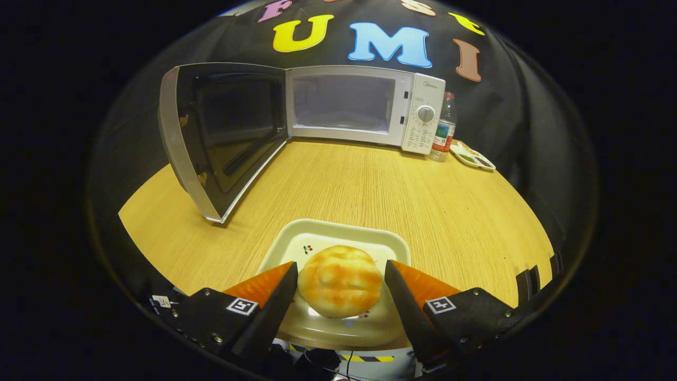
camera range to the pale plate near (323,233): 0.204 m.
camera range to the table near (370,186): 0.298 m.
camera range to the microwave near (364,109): 0.383 m.
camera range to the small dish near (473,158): 0.431 m.
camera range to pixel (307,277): 0.123 m.
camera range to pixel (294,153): 0.393 m.
